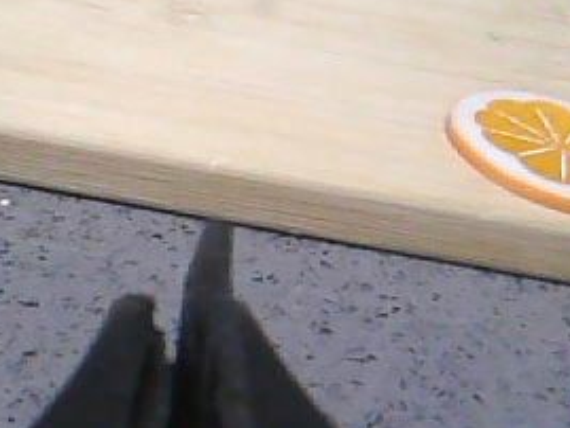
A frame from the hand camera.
> How far back from the lens is the spot at pixel column 242, row 390? Tell me briefly.
Close to 9.6 centimeters.
> Is the spot at pixel column 452, row 58 nearer the camera than the spot at pixel column 443, row 149, or is it the reverse? Answer in a sentence.
The spot at pixel column 443, row 149 is closer.
> Which is nearer to the camera, would you say: the spot at pixel column 236, row 380 or the spot at pixel column 92, row 162? Answer in a sentence.
The spot at pixel column 236, row 380 is nearer.
> Range to the spot at pixel column 100, row 255? Answer in a sentence.
It's roughly 23.1 centimeters from the lens.
> does the spot at pixel column 121, row 151 sit further than 10 centimeters away from the lens
yep
